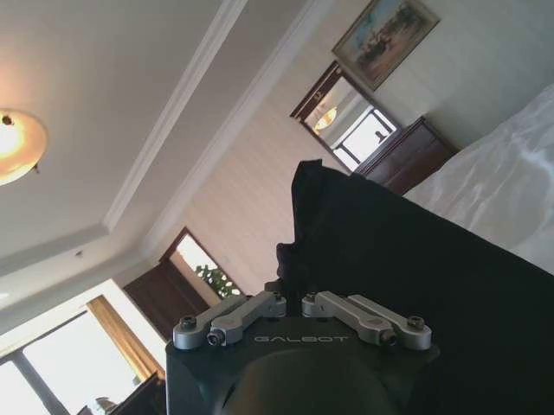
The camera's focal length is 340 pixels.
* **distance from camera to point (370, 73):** 10.9 ft
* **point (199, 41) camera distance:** 9.4 ft
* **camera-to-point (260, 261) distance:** 14.9 ft
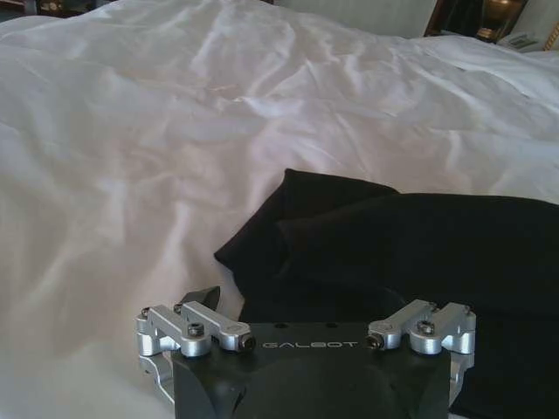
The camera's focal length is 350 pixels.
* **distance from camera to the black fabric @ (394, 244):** 0.8 ft
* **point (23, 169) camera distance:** 0.8 ft
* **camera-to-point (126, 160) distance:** 1.0 ft
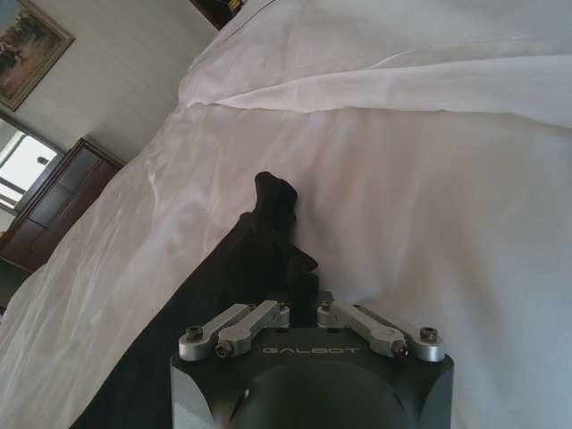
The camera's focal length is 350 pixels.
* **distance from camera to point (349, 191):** 0.8 ft
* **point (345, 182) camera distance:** 0.9 ft
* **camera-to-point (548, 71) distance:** 0.5 ft
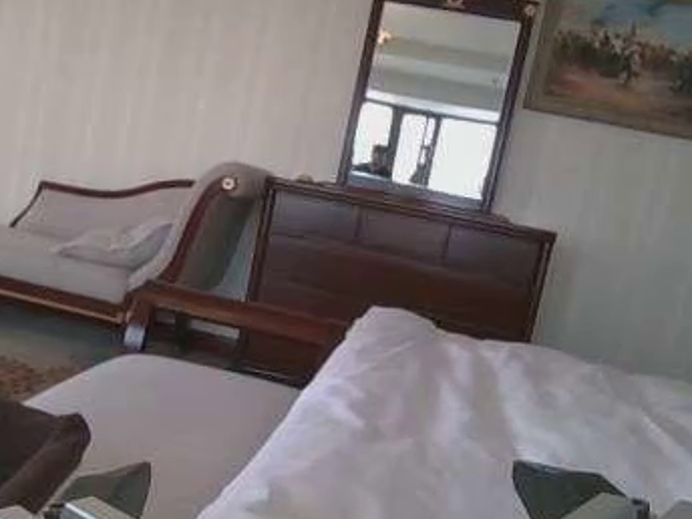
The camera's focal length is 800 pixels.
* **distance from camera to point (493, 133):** 11.7 ft
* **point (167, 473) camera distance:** 3.6 ft
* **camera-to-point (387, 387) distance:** 3.3 ft
